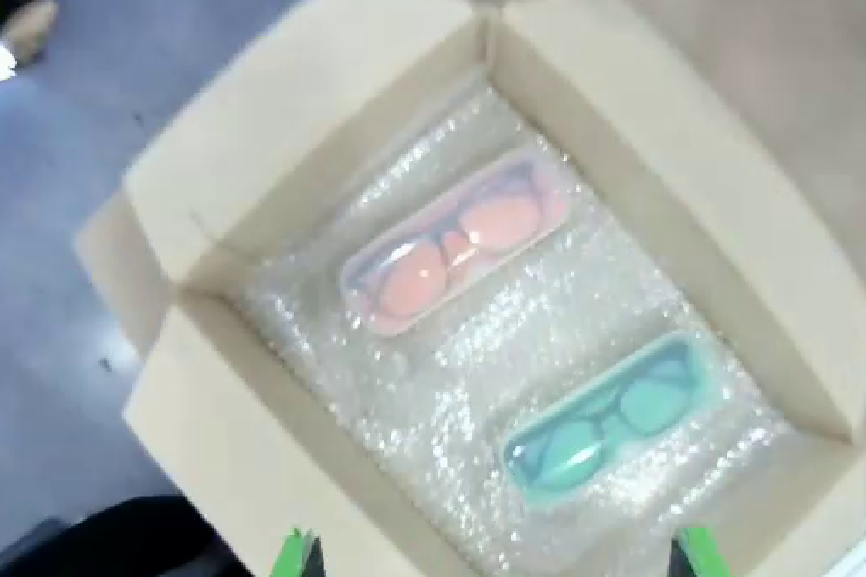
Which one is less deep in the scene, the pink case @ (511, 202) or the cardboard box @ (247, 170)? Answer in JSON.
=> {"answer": "cardboard box"}
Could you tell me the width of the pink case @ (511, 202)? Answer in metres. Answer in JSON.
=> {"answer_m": 0.063}
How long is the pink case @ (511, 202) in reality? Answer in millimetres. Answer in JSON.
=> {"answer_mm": 171}
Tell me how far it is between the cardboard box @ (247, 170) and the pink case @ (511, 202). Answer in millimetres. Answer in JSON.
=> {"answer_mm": 181}
